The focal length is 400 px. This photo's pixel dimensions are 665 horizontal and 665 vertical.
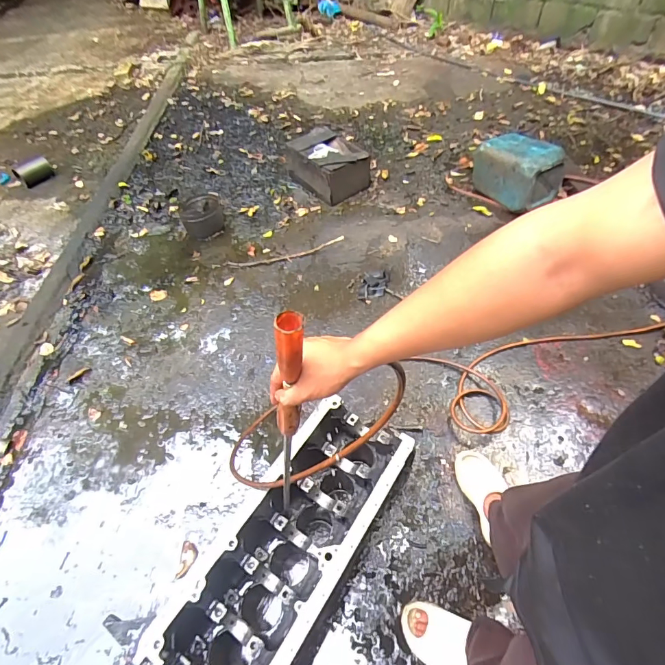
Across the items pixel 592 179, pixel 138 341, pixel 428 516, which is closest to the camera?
pixel 428 516

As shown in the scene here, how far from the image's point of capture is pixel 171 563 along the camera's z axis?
113.9cm

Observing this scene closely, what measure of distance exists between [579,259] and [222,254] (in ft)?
6.10

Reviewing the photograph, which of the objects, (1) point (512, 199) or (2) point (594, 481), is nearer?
(2) point (594, 481)

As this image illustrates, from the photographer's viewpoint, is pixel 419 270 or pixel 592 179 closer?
pixel 419 270

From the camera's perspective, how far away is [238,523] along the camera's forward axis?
1186 millimetres

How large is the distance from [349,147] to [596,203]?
2152 millimetres

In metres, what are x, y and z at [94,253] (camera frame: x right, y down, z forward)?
(-1.192, -0.397, 2.001)

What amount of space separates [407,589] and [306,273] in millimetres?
1281

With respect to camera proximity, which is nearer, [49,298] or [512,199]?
[49,298]

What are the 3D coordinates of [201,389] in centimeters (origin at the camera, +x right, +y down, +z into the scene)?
(-49.0, 21.4, 148.9)

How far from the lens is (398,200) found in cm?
219.3

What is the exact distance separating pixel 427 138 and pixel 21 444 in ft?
8.82

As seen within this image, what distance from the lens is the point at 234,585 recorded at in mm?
939

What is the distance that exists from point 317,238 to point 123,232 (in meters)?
1.02

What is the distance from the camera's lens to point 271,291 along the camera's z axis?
5.836 feet

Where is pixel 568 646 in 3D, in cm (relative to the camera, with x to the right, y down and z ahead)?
(20.0, 26.7, 33.8)

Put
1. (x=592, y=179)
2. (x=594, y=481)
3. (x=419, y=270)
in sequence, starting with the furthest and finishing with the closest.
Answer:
(x=592, y=179) → (x=419, y=270) → (x=594, y=481)

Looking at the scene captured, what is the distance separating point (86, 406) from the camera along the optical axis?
145.8cm

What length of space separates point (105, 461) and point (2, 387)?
0.58 metres

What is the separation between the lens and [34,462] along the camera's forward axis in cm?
134.2

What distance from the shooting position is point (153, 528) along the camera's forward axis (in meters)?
1.20

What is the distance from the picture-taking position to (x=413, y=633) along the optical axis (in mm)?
993
